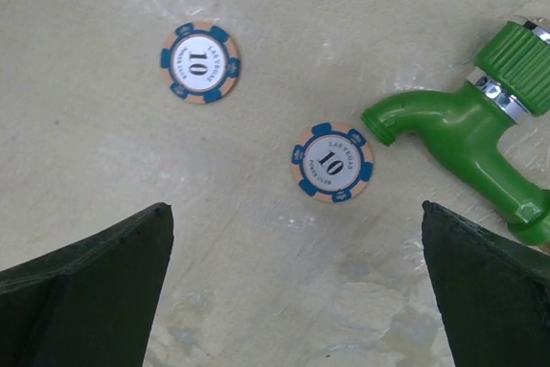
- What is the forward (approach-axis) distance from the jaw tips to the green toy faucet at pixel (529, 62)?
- Around 4.8 centimeters.
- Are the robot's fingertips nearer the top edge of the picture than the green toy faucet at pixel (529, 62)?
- No.
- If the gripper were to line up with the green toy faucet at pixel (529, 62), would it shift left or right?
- Right.
